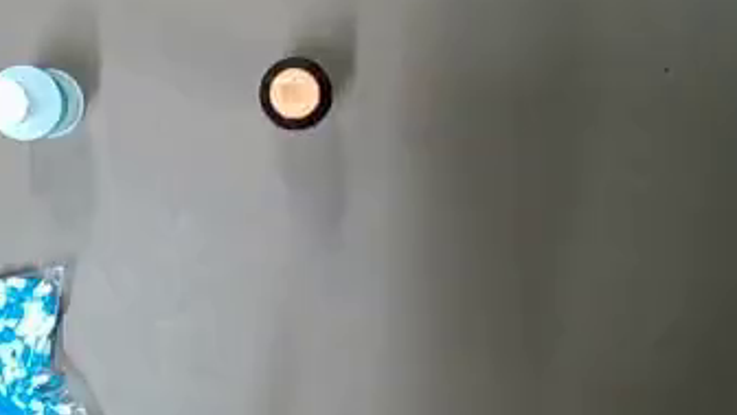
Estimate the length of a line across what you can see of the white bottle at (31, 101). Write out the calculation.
Actual span ≈ 4.4 cm
Endpoints: (31, 66), (31, 139)
Span in pixels = 139 − 66 = 73 px
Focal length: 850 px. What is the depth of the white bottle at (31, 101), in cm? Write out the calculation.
Distance = focal length × actual span ÷ span in pixels = 850 × 4.4 ÷ 73 = 51.2 cm
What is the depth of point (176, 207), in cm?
60.1
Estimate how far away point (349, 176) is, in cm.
59.6
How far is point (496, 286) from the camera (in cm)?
60.3
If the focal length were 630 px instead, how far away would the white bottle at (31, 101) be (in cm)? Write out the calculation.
Distance = focal length × actual span ÷ span in pixels = 630 × 4.4 ÷ 73 = 38.0 cm
